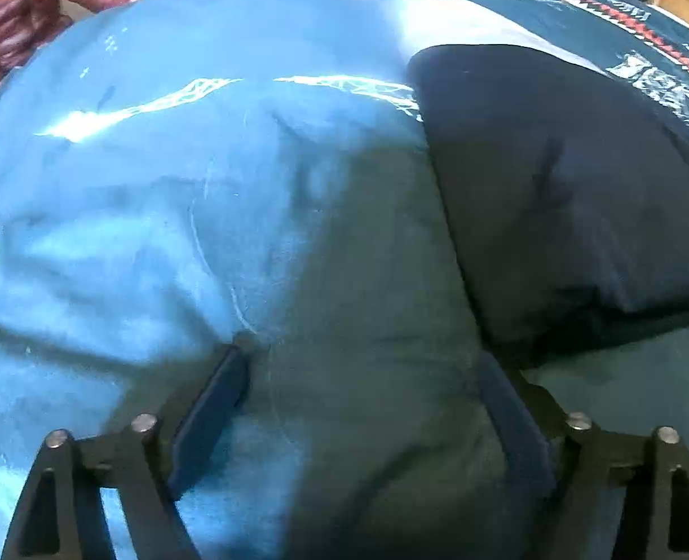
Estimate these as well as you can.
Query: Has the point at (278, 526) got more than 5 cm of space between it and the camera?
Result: yes
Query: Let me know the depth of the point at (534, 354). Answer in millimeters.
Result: 94 mm, roughly.
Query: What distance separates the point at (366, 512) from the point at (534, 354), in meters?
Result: The distance is about 0.070 m.
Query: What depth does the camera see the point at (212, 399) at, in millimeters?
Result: Approximately 85 mm.
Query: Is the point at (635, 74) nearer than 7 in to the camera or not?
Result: no
